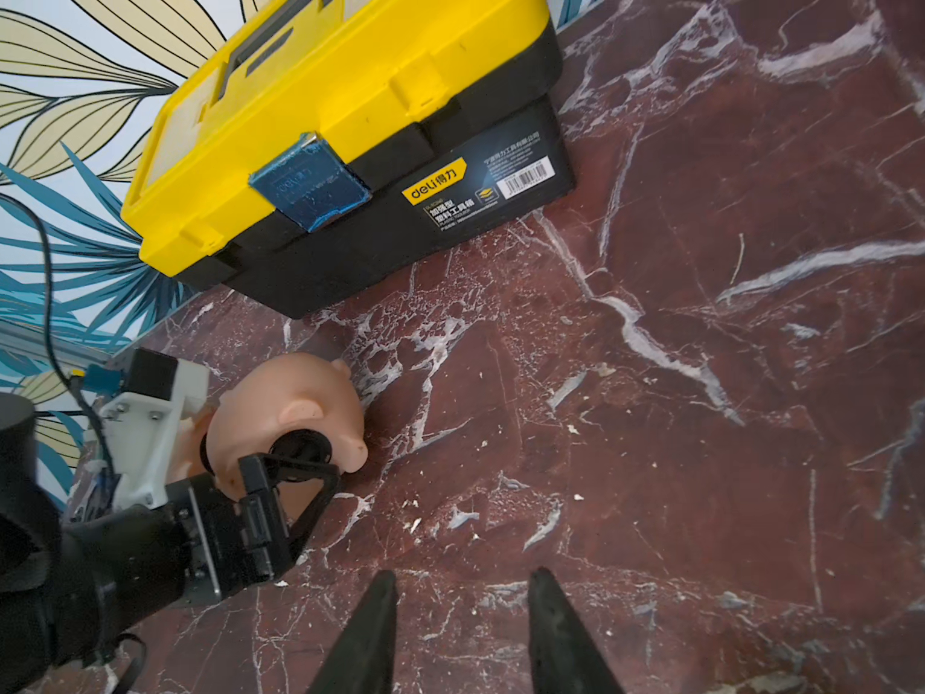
Give the position of the pink piggy bank in the camera frame (x right, y forward, z up), in inches. Answer: (-4.6, 11.7, -1.0)
Estimate the position of the black plug with respect to the gripper's fingertips: three numbers x, y, z in inches, camera axes x right, y forward, z up. Answer: (-4.4, 7.6, -0.3)
